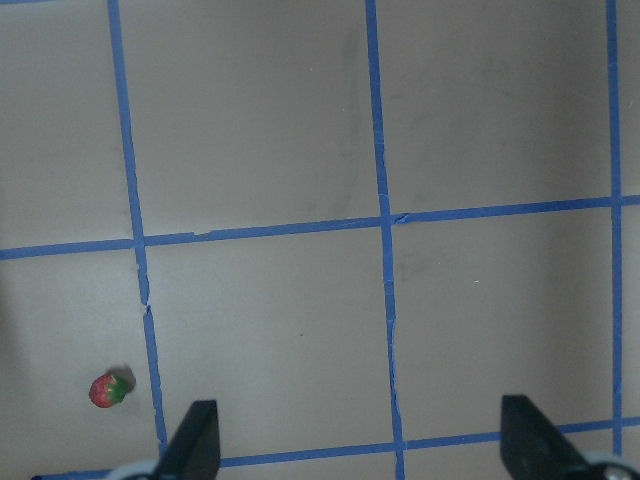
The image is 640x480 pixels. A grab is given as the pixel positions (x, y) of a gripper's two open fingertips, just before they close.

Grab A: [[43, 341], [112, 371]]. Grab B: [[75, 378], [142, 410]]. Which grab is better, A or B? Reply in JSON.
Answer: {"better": "B", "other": "finger_hits_object"}

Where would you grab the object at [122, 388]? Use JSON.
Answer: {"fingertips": [[91, 368], [131, 405]]}

